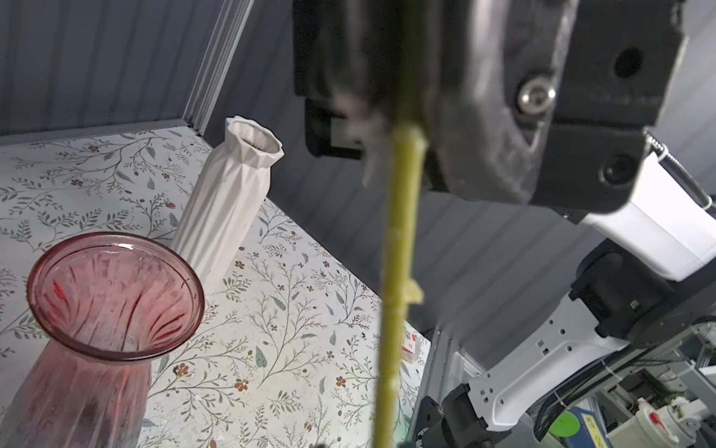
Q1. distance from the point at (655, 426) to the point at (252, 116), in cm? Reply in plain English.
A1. 113.2 cm or so.

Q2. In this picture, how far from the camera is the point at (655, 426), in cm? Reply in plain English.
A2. 79.8 cm.

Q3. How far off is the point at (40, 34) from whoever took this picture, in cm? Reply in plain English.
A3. Close to 52.4 cm.

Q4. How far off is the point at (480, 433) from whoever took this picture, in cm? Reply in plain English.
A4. Somewhere near 46.1 cm.

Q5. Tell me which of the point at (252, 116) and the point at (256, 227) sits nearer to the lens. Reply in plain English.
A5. It's the point at (256, 227).

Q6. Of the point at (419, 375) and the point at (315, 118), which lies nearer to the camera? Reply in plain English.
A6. The point at (315, 118) sits closer.

